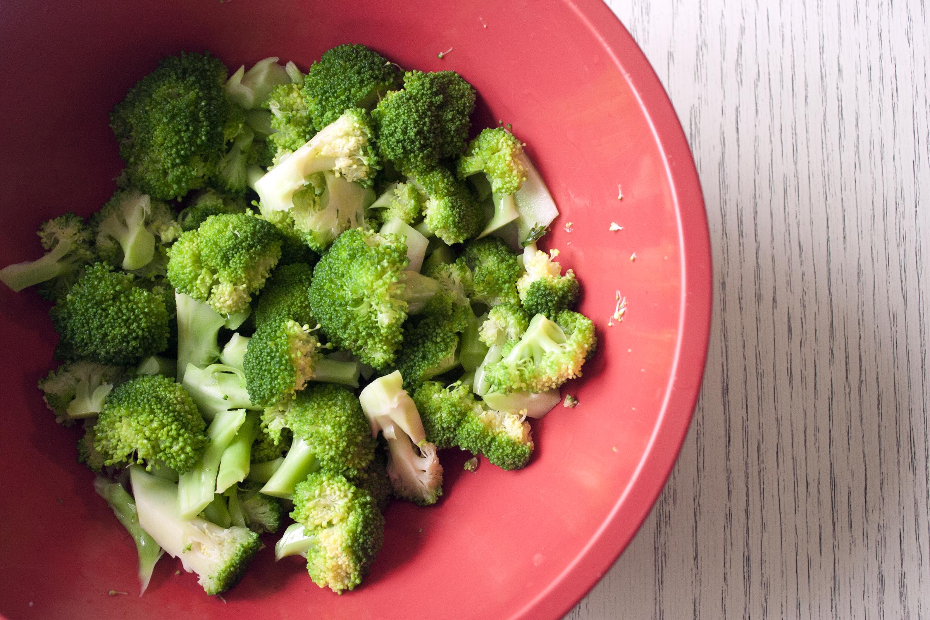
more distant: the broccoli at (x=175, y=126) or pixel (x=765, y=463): pixel (x=765, y=463)
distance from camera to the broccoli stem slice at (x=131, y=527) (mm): 314
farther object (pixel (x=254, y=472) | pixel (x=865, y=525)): pixel (x=865, y=525)
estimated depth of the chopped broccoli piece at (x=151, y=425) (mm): 299
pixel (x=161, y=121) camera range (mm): 318
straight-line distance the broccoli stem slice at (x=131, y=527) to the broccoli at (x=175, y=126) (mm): 158
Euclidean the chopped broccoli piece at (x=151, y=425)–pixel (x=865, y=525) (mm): 318
